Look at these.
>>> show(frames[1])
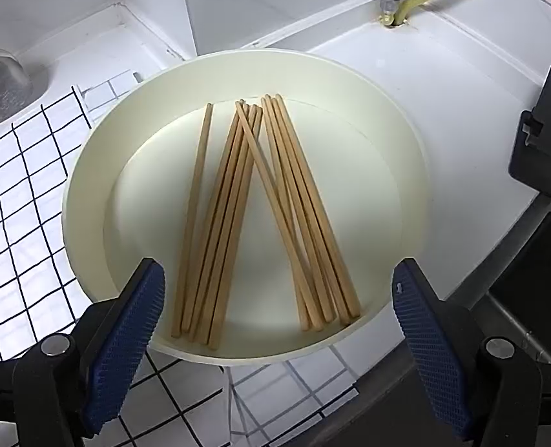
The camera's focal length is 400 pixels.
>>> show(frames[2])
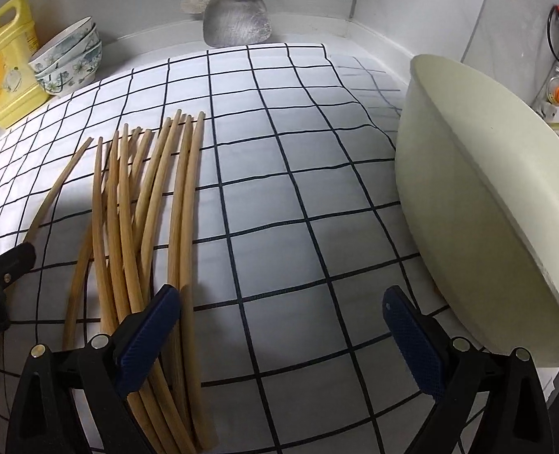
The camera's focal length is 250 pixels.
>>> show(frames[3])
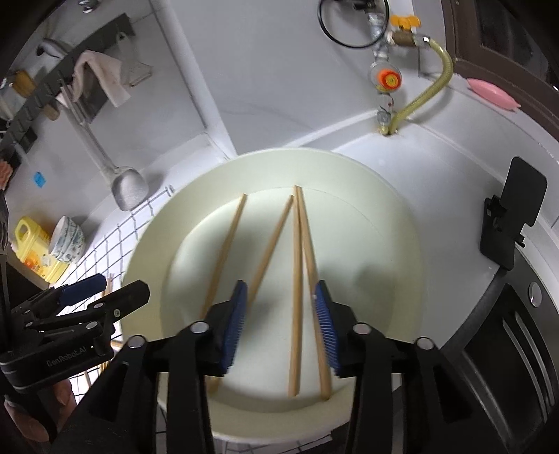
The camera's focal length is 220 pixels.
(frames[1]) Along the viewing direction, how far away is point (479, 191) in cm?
Roughly 36.2 centimetres.
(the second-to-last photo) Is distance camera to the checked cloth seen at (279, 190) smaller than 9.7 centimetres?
Nope.
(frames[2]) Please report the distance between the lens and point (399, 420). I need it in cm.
Roughly 8.9 centimetres.
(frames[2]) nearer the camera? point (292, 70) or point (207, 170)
Point (207, 170).
